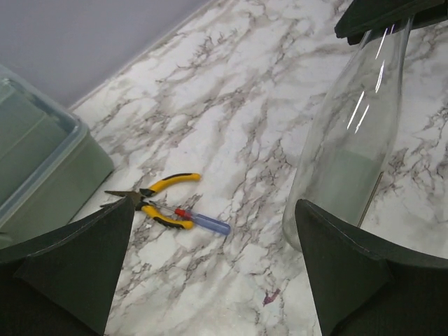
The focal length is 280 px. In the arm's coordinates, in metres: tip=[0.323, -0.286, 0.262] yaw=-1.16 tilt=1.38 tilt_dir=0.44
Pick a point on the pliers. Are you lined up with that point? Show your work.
Pliers: at (137, 196)
Spot straight below the gripper: (250, 274)
Offset right in the image ≈ -0.168 m
Offset up in the image ≈ 0.116 m
Image right, in the arm's axes = (cos(yaw), sin(yaw)) = (cos(-1.16), sin(-1.16)) = (0.399, -0.917)
Image up, in the arm's axes = (-sin(yaw), cos(yaw)) = (0.917, 0.399)
Move = offset right × image right + offset up × image up = -0.168 × (0.399, -0.917) + 0.116 × (0.917, 0.399) = (0.039, 0.200) m
Target = tip + move = (0.323, -0.286) + (0.039, 0.200) = (0.362, -0.086) m
Length of the move = √(0.039² + 0.200²) = 0.204 m
Lined up (within 0.02 m)? 0.204 ≥ 0.02, so no
